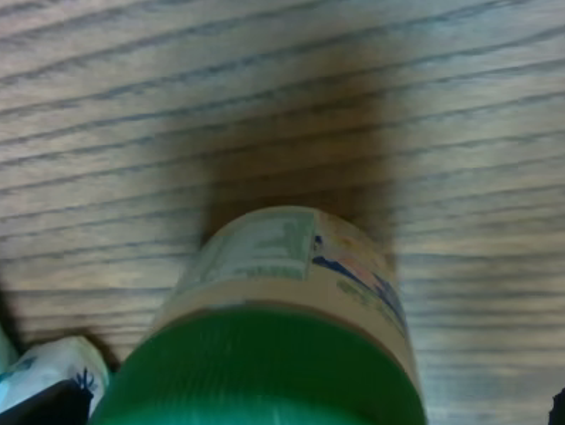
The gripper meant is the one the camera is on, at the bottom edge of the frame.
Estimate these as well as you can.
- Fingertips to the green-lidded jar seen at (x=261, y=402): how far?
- 0.032 meters
